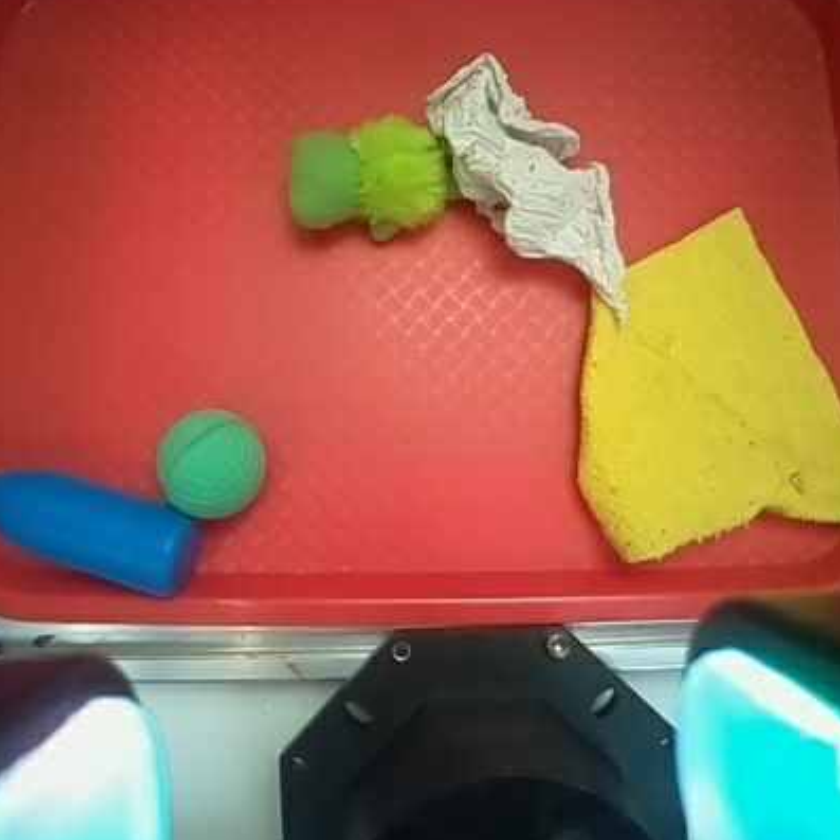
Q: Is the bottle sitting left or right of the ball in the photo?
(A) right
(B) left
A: (B)
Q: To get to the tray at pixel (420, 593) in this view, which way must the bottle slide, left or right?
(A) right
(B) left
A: (A)
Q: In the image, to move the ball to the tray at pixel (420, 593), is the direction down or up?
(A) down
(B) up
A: (A)
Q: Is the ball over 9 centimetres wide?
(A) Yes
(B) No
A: (B)
